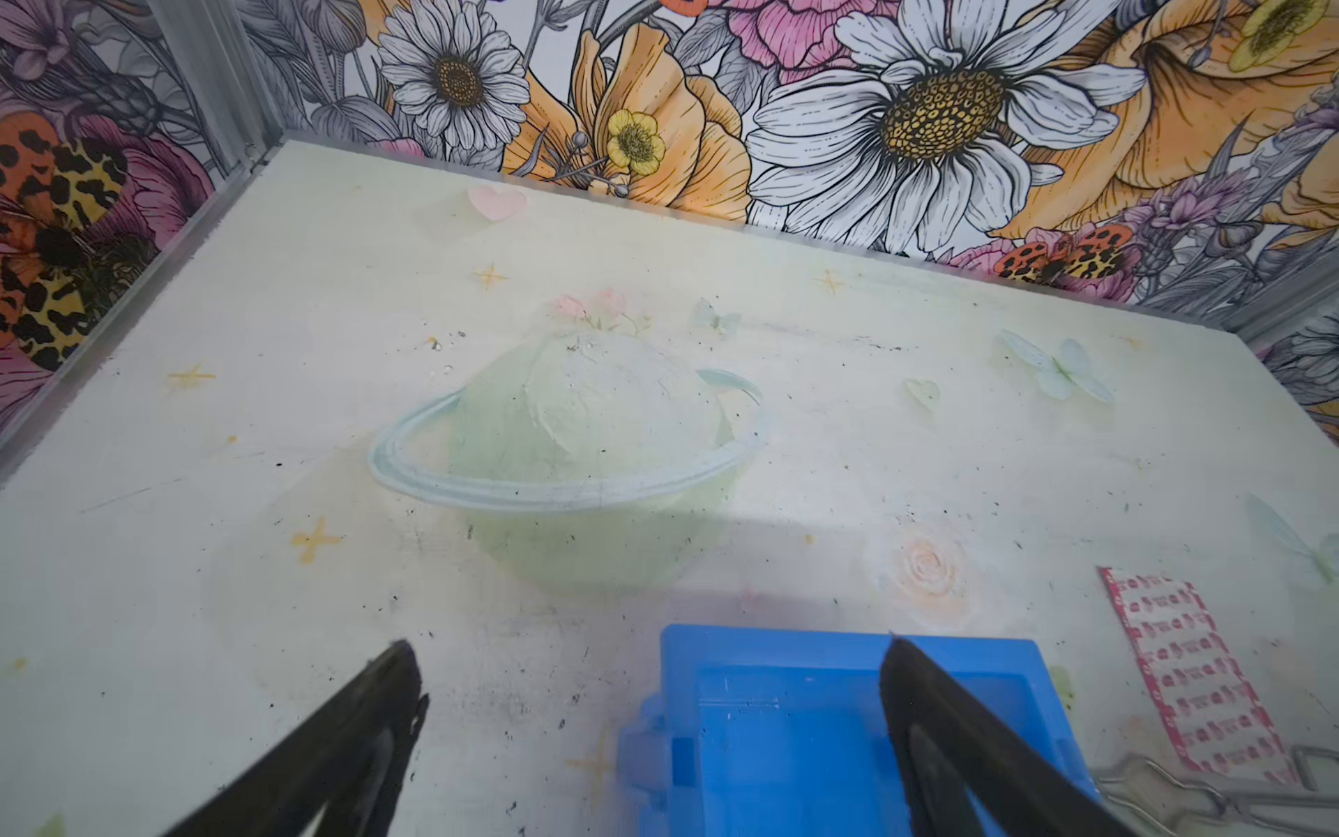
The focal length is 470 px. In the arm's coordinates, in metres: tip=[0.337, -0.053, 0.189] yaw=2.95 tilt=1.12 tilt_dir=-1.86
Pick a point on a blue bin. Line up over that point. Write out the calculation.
Blue bin: at (755, 751)
Going straight down, the gripper lands at: (578, 741)
Gap right in the image ≈ 0.089 m
Gap up in the image ≈ -0.004 m
Image right, in the arm's axes = (cos(yaw), sin(yaw)) = (cos(2.95), sin(2.95)) = (-0.982, 0.190)
Image up, in the arm's axes = (-sin(yaw), cos(yaw)) = (-0.190, -0.982)
Move = gap right * image right + gap up * image up = 0.089 * (-0.982, 0.190) + (-0.004) * (-0.190, -0.982) = (-0.087, 0.021) m
Goal = tip + move = (0.337, -0.053) + (-0.087, 0.021) = (0.250, -0.032) m
Length of the move = sqrt((-0.087)^2 + 0.021^2) = 0.089 m
Lined up already (within 0.02 m)? 0.089 >= 0.02, so no
